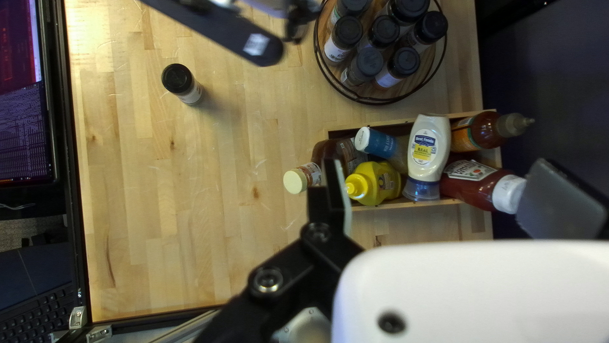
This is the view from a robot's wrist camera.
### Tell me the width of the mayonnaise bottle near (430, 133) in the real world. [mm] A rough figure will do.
Roughly 58 millimetres

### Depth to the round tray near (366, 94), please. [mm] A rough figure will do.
Roughly 615 millimetres

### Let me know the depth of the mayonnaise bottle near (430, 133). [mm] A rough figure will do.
Roughly 508 millimetres

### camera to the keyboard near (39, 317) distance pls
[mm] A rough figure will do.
Roughly 746 millimetres

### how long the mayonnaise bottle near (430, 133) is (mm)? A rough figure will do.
Roughly 138 millimetres

